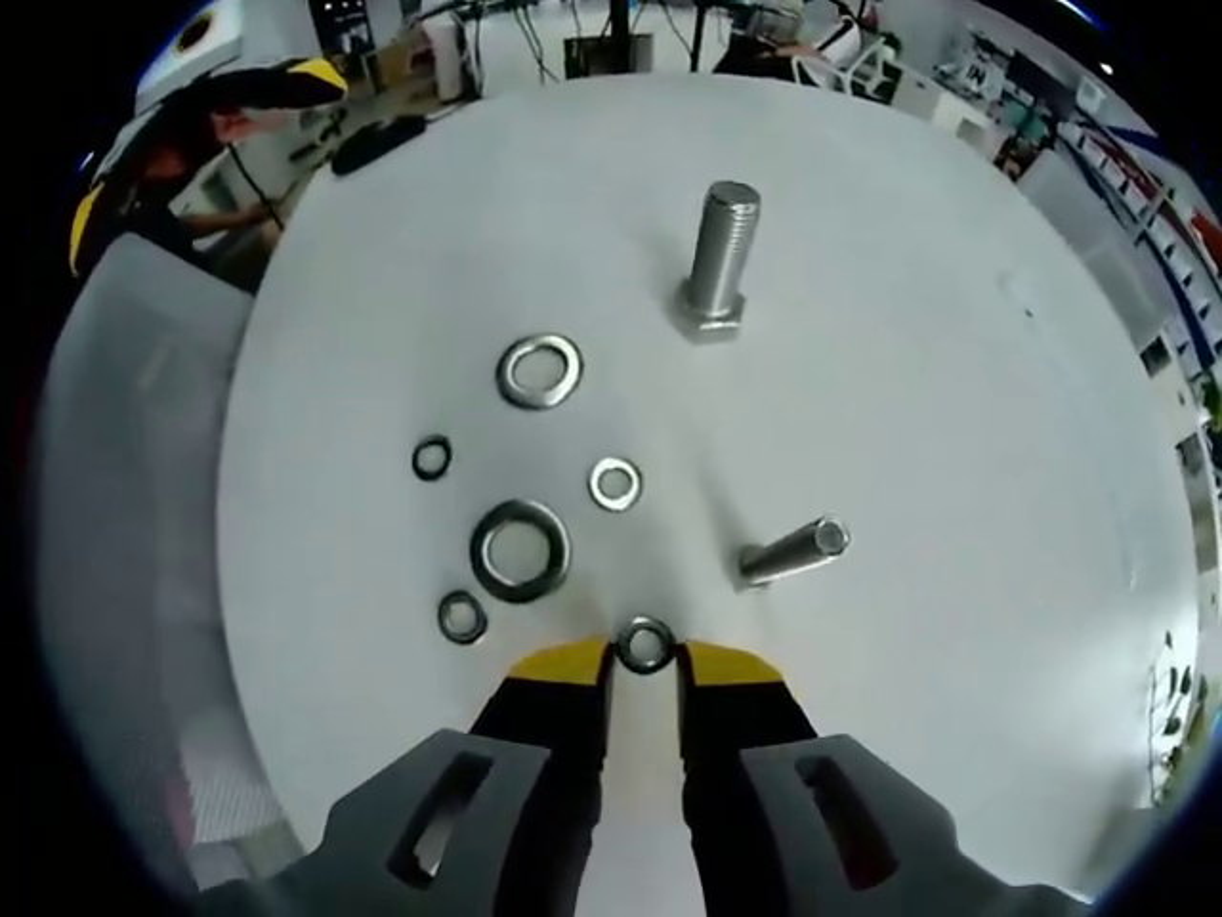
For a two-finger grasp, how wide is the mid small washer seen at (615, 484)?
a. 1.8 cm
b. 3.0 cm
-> a. 1.8 cm
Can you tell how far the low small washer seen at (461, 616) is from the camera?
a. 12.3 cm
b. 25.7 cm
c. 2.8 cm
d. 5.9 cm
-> a. 12.3 cm
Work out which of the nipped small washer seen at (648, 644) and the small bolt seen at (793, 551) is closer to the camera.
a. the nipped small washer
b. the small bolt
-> b. the small bolt
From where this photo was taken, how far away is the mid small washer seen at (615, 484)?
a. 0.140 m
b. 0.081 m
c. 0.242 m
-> a. 0.140 m
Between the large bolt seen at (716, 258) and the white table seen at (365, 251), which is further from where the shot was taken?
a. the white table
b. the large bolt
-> a. the white table
